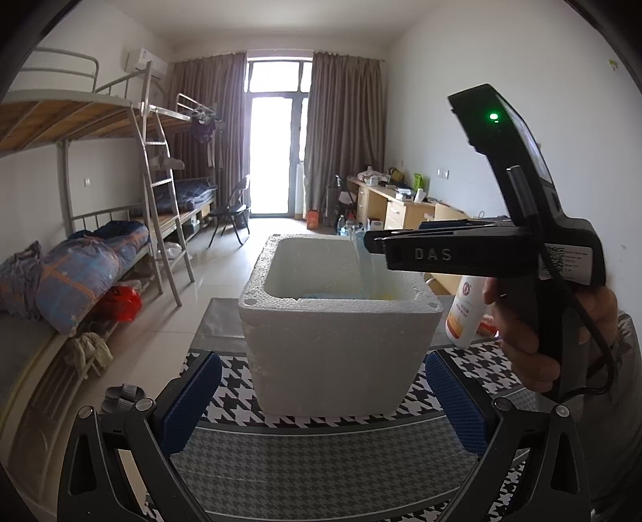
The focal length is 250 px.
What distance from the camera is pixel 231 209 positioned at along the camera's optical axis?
104.92 inches

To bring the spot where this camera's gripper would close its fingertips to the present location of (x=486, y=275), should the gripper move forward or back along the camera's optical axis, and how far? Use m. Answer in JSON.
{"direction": "back", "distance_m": 0.035}

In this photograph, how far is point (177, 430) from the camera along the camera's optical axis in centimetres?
6.3

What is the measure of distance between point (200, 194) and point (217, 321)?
284.5 cm

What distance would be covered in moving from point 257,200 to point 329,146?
135.8 centimetres

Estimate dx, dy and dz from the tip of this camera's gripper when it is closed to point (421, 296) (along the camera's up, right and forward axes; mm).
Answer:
(20, 88, 77)

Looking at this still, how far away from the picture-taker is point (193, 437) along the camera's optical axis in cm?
20.7

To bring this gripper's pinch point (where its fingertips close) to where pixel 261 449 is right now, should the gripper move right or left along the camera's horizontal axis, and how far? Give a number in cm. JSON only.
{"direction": "left", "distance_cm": 6.5}

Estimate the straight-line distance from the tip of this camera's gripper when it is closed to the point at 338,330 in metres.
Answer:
0.060

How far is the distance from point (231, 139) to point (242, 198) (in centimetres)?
89.4

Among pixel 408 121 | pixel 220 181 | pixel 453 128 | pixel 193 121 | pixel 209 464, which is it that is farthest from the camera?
pixel 220 181

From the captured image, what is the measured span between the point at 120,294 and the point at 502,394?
6.138 feet

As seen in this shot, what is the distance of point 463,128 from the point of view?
94 millimetres

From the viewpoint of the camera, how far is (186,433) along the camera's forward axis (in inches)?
2.67

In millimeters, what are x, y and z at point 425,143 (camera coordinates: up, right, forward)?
(1444, 1095, 2179)

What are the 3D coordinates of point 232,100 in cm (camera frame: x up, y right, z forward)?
(251.8, -126.7, 264.3)

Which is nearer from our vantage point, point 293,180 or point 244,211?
point 244,211

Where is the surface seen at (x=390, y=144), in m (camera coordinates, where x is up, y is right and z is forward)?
(1.916, 0.961, 3.045)

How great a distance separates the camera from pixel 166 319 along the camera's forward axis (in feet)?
4.705

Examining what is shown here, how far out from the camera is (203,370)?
8.7cm

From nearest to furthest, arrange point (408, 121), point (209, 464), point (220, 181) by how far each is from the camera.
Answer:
point (209, 464) < point (408, 121) < point (220, 181)

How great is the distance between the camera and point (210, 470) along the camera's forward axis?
17.8cm

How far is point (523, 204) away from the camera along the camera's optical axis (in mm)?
79

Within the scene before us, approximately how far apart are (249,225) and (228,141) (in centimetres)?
128.2

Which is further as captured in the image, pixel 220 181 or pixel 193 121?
pixel 220 181

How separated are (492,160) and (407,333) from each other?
149 mm

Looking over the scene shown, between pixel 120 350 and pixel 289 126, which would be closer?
pixel 120 350
